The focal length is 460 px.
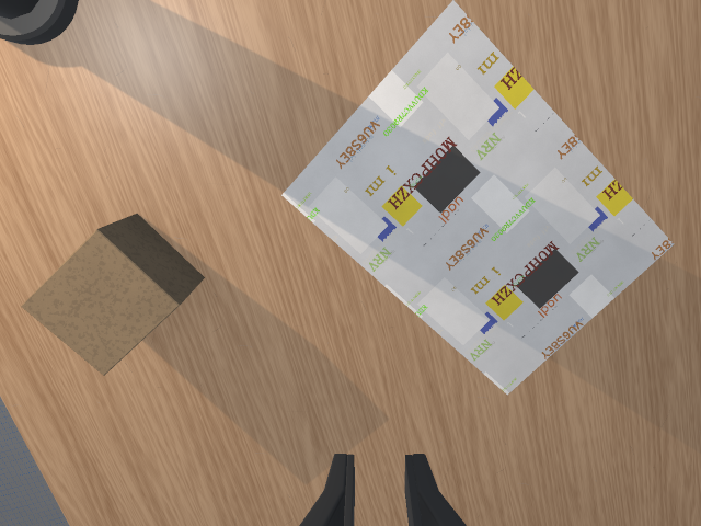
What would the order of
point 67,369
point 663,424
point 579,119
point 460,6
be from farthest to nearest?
point 663,424 → point 67,369 → point 579,119 → point 460,6

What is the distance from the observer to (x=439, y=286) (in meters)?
0.432

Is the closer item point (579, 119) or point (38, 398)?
point (579, 119)

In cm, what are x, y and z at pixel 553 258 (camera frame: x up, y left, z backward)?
(0.5, -18.8, -42.9)

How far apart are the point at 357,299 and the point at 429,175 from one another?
0.428ft

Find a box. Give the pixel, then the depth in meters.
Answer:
(113, 292), 0.348 meters

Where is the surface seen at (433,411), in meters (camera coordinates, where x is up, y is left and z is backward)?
(-0.150, -0.084, -0.468)

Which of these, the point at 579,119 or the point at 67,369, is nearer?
the point at 579,119

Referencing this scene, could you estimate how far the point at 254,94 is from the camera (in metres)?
0.383

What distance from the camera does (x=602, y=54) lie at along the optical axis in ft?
1.257

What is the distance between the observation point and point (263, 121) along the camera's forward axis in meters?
0.388

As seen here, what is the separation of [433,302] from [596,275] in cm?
15.5

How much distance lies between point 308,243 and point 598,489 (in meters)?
0.412

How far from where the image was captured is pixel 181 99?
0.382 meters

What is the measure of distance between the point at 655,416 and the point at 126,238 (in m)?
0.535

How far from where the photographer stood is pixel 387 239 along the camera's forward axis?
16.48 inches

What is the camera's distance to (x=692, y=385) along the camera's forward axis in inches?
18.51

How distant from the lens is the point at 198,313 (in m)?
0.432
